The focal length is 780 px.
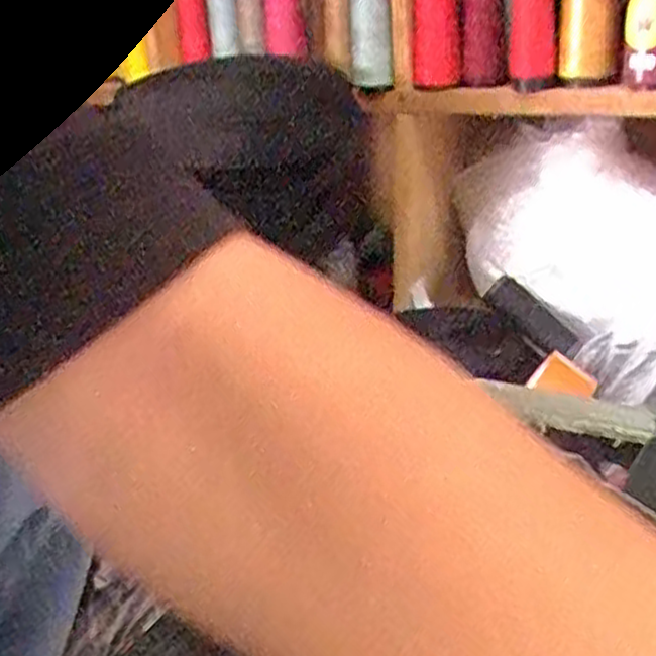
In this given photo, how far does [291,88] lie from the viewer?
35.25 inches

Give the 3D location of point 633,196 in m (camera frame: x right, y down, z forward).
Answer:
(0.313, -0.135, 0.795)

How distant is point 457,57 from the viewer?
2.610ft

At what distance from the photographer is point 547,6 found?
2.343 ft

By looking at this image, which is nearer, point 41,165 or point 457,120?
point 457,120

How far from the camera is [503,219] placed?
85.2 cm

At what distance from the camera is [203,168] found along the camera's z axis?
996 mm

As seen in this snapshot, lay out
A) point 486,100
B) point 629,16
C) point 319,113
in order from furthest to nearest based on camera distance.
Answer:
point 319,113 > point 486,100 > point 629,16

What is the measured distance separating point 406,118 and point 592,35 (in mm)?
205

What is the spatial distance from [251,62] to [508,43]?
0.318m

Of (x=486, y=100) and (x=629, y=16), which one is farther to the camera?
(x=486, y=100)

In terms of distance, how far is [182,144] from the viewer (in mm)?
1001

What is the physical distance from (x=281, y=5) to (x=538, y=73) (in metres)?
0.309

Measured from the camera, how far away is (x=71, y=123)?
1.038 metres

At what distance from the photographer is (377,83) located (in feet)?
2.668

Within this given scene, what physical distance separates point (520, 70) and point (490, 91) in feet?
0.127

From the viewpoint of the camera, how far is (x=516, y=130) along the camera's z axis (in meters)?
0.787

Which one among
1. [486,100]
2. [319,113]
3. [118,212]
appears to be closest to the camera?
[486,100]

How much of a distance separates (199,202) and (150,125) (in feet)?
0.385

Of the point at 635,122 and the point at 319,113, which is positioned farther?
the point at 319,113

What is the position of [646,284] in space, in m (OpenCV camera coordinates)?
(0.332, -0.046, 0.811)

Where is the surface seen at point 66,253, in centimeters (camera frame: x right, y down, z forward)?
(-35.7, -10.1, 106.6)

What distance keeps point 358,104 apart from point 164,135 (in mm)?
300
